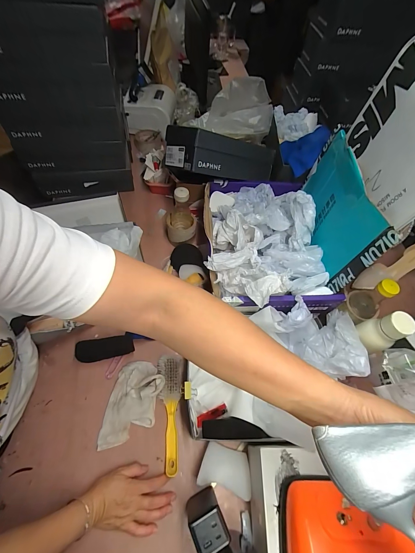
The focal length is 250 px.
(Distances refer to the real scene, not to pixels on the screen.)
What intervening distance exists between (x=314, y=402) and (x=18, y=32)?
799 millimetres

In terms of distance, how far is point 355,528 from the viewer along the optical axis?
1.193 feet

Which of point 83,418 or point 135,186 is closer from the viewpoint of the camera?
point 83,418

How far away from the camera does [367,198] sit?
48.6 centimetres

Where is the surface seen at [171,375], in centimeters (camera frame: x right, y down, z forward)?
(-8.2, 22.7, 57.9)

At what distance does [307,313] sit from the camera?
1.824 ft

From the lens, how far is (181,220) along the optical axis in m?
0.78

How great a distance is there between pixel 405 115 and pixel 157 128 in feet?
2.68

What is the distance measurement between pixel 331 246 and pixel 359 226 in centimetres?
10.1

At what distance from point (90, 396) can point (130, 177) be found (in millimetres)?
663

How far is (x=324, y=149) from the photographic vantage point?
0.67 m

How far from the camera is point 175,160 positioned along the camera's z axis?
0.69 meters

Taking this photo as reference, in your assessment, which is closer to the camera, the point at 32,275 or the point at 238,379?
the point at 32,275

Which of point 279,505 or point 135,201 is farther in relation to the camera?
point 135,201

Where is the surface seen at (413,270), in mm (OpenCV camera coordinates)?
(638, -17, 787)

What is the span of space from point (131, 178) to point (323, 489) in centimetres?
91.9

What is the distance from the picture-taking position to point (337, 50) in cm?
84.9

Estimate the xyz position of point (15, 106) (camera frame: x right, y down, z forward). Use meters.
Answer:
(-0.458, -0.406, 0.606)

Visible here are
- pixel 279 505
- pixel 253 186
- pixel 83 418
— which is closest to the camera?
pixel 279 505

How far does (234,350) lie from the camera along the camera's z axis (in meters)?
0.26

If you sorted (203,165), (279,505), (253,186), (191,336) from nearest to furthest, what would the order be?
(191,336), (279,505), (203,165), (253,186)

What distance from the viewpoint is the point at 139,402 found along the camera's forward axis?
562 millimetres

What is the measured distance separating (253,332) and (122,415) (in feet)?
1.43
